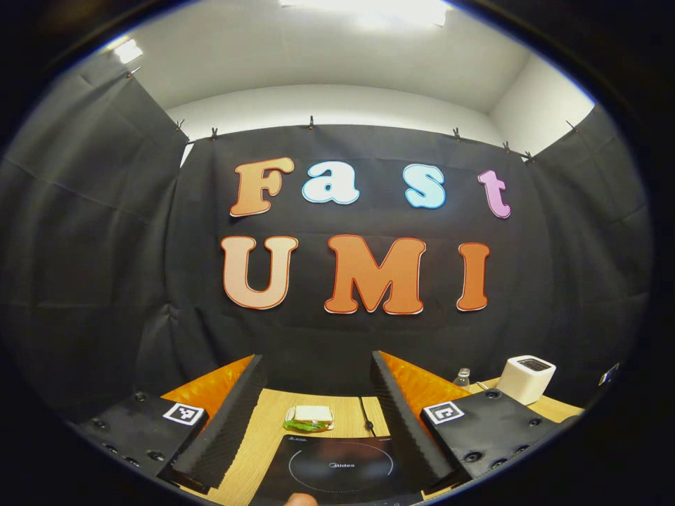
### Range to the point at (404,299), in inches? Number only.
29.7

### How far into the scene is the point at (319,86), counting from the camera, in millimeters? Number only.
1463

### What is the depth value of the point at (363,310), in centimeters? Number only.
77.3

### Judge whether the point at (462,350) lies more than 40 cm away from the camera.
Yes

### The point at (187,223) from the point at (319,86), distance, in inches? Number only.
68.8

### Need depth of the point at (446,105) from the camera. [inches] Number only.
51.3

